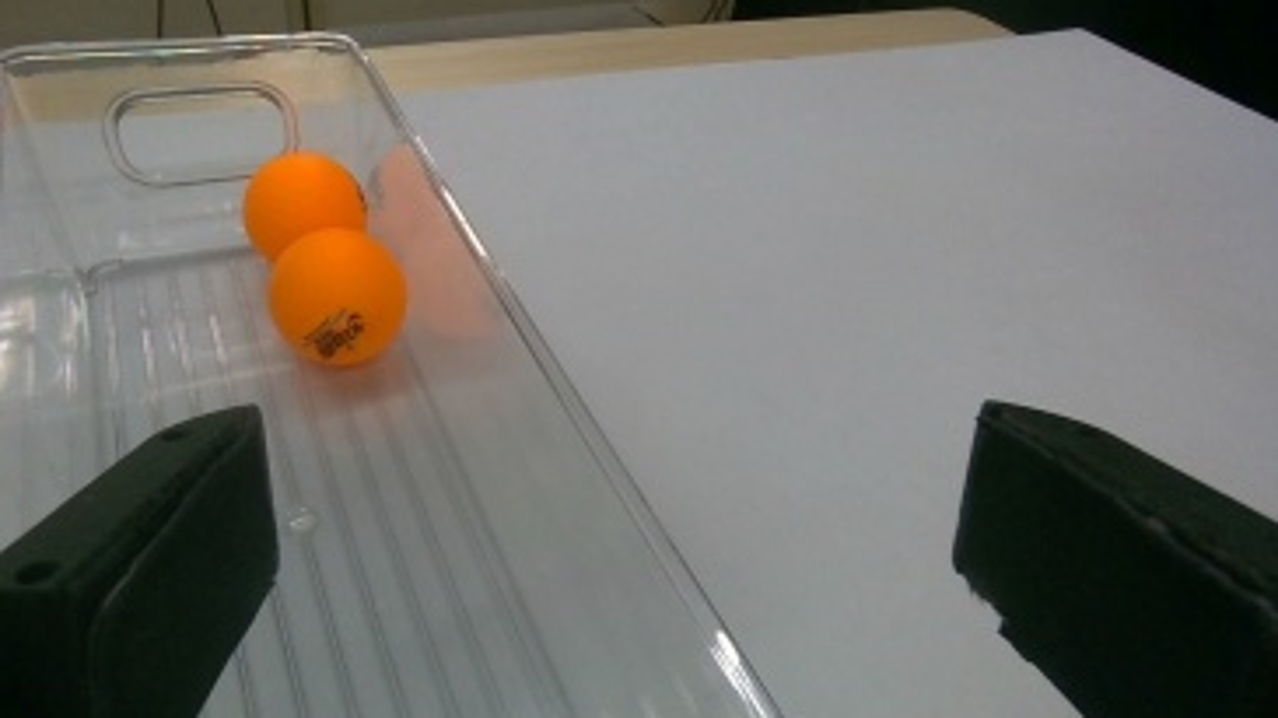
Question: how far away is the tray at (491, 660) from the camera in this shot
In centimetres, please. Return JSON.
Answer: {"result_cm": 18.2}

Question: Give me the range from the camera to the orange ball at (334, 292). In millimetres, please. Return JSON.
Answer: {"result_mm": 213}

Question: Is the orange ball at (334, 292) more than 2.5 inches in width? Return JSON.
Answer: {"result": false}

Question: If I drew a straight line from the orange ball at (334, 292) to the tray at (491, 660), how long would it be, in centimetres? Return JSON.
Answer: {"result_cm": 10.7}

